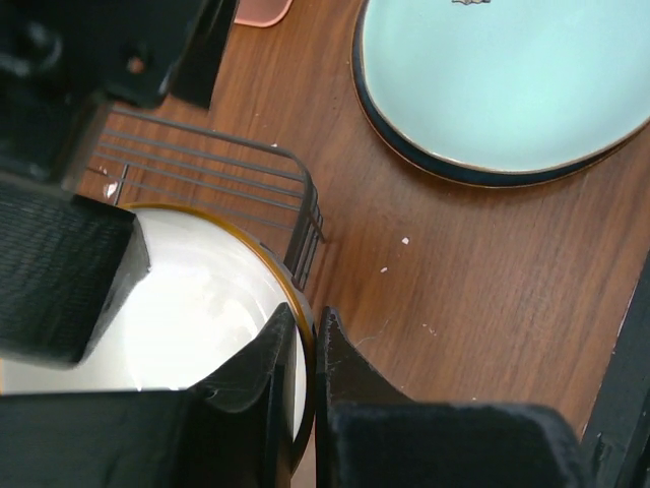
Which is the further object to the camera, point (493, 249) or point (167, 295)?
point (493, 249)

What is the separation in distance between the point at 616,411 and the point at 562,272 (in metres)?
0.095

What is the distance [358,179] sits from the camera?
0.316 metres

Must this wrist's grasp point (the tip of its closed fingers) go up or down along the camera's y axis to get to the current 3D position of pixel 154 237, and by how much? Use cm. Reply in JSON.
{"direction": "up", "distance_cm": 2.8}

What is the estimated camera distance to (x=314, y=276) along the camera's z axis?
1.045 ft

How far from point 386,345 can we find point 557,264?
134mm

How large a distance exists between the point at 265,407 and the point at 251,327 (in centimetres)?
9.0

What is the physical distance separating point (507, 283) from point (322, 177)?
16.2 centimetres

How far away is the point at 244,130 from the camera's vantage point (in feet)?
1.140

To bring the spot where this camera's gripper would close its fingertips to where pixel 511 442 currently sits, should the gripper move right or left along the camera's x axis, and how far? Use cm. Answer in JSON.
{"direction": "right", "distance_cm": 2.2}

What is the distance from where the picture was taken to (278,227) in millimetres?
328

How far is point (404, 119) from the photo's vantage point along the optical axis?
26.2 cm

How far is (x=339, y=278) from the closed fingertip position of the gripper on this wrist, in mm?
165

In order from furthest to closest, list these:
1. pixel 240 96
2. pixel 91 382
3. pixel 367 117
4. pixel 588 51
pixel 240 96, pixel 367 117, pixel 588 51, pixel 91 382

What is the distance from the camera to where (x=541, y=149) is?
0.243 m

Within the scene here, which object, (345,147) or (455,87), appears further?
(345,147)

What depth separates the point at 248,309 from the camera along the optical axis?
15.1 centimetres

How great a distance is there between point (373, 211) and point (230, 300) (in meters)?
0.181

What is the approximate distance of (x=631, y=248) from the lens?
264 millimetres

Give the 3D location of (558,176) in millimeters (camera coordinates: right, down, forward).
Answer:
(142, -45, 247)

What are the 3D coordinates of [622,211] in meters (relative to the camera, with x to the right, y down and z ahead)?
(0.198, -0.024, 0.267)

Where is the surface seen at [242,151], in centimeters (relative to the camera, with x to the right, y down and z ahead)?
(-7.8, -8.3, 34.6)

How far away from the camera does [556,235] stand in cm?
27.6

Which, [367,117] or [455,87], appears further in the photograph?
[367,117]

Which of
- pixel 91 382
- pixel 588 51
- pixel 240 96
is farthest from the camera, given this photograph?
pixel 240 96

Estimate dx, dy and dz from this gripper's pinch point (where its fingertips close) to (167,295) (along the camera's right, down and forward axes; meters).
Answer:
(-0.056, -0.006, 0.005)

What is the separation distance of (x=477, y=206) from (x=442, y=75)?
0.096 m
